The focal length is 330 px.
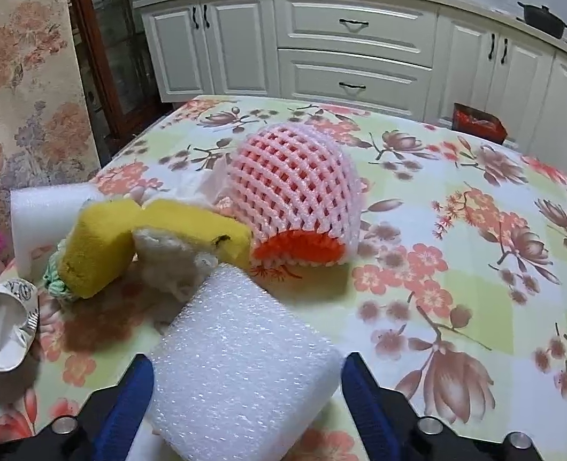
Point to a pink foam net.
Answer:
[293, 191]

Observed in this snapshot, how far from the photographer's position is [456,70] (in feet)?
4.08

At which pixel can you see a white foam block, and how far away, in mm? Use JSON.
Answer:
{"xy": [239, 346], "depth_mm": 118}

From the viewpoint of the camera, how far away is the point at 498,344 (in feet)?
0.56

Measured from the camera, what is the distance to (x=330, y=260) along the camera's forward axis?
0.660 ft

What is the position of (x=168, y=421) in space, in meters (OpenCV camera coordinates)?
(-0.042, 0.071, 0.103)

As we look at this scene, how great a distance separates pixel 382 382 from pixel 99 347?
0.561 feet

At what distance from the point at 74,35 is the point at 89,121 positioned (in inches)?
55.60

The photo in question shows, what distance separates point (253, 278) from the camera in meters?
0.21

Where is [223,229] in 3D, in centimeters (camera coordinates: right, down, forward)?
(-3.1, 0.0, 16.9)

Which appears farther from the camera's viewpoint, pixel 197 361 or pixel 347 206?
pixel 347 206

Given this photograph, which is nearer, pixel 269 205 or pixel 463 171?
pixel 269 205

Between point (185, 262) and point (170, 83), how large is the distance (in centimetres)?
193.2

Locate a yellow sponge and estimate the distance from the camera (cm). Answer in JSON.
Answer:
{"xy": [101, 245], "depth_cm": 15.2}

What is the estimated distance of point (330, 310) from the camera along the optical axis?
0.19 meters

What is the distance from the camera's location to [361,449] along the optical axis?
132 mm

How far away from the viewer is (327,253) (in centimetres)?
19.5

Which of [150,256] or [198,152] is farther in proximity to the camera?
[198,152]

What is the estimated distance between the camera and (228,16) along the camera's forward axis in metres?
1.39

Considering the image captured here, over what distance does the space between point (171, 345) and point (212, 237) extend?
2.39 inches
